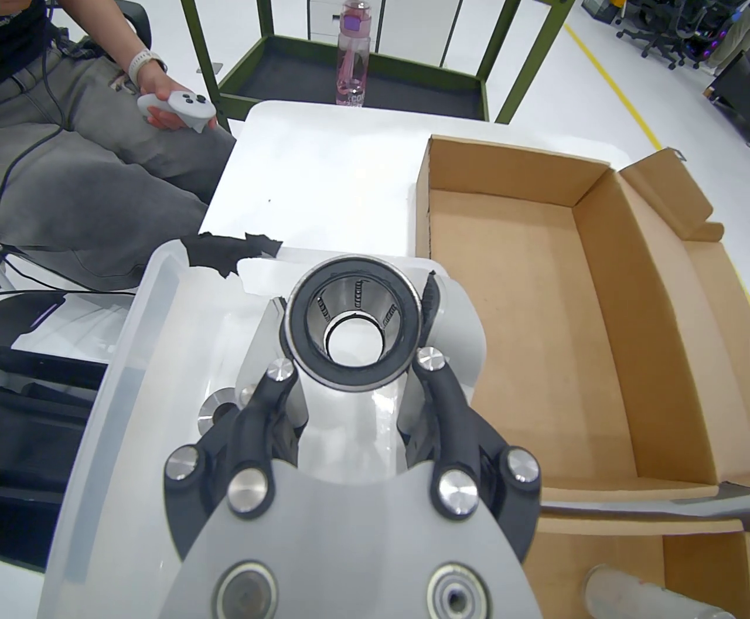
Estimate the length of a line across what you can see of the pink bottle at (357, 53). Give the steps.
Actual size ≈ 7.3 cm
Edges: (337, 52), (369, 54)
Size in the image = √((369 − 337)² + (54 − 52)²) = 32 px
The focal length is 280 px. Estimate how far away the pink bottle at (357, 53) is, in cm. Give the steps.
Distance = focal length × actual size ÷ size in the image = 280 × 7.3 ÷ 32 = 63.9 cm
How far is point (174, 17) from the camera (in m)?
1.803
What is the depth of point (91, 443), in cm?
13.1
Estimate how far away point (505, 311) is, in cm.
28.2
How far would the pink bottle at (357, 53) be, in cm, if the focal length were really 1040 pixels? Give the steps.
Distance = focal length × actual size ÷ size in the image = 1040 × 7.3 ÷ 32 = 237.2 cm
